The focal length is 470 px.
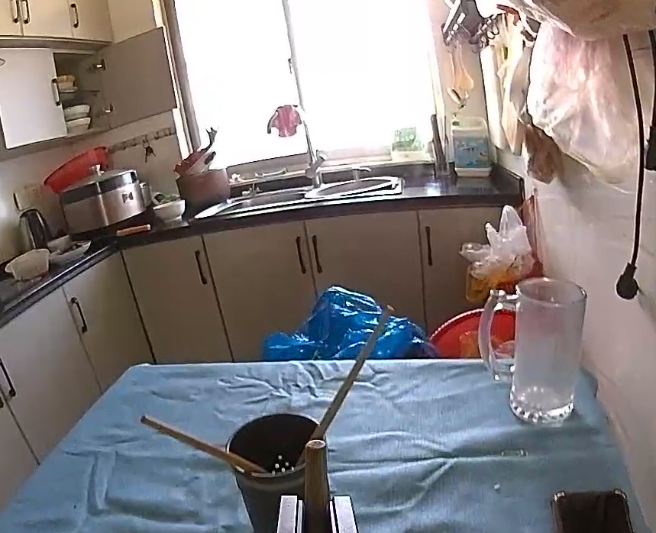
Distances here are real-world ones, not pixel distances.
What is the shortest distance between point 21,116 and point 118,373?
1.087 meters

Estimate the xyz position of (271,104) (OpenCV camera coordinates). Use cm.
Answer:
(-24.5, -75.9, 206.6)

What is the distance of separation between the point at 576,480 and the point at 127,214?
170.2 cm

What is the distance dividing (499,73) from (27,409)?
1.697 meters

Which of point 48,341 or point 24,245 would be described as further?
point 24,245

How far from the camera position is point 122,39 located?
192.9 centimetres

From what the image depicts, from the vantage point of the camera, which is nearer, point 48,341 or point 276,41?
point 48,341

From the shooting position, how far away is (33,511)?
412mm

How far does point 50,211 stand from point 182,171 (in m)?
0.680

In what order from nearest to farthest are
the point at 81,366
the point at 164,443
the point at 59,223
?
the point at 164,443
the point at 81,366
the point at 59,223

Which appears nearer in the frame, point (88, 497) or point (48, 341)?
point (88, 497)

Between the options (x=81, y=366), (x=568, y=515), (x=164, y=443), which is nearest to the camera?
(x=568, y=515)

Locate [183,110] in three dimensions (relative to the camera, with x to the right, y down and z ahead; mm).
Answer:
(-656, -771, 2076)

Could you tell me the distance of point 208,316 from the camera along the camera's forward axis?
67.41 inches

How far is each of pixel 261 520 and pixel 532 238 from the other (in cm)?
115.1

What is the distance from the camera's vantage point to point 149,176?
2126 mm

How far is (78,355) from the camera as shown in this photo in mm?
1373

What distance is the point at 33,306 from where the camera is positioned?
120.2 centimetres

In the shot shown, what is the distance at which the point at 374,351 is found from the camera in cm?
81.6

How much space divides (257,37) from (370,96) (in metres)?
0.581

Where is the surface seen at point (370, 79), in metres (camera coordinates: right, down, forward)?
(0.189, -0.837, 1.958)

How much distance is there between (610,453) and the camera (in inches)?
16.10

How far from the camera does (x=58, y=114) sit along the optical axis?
1.677m
